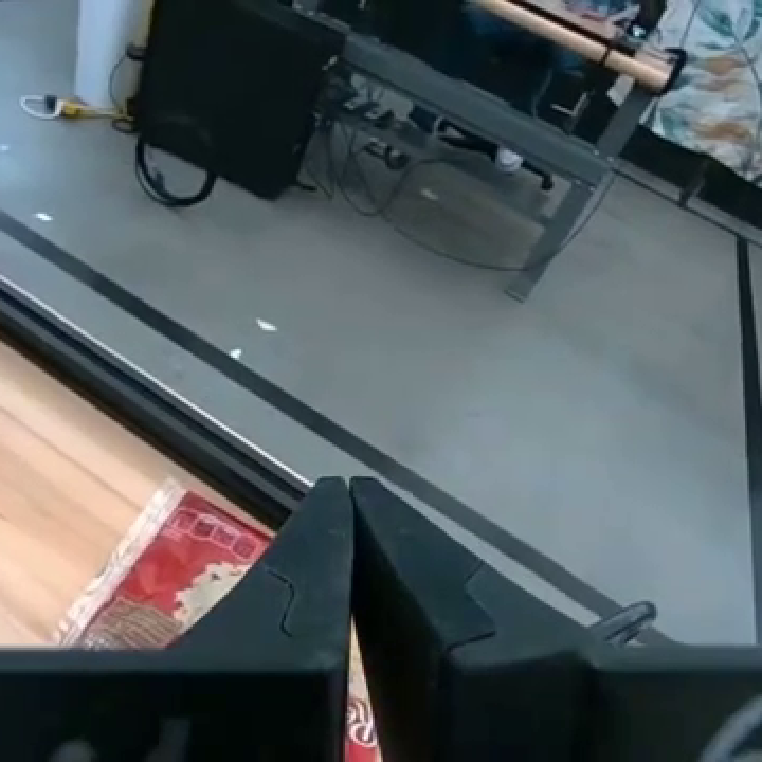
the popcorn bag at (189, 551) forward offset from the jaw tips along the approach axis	0.160 m
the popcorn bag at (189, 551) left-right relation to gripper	left
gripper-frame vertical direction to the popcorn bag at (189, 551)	down
